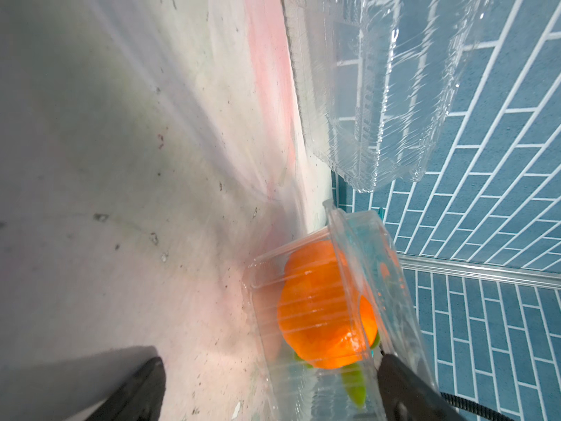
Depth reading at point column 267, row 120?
0.174 meters.
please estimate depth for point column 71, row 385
0.059 meters.
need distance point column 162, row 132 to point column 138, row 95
0.013 meters.
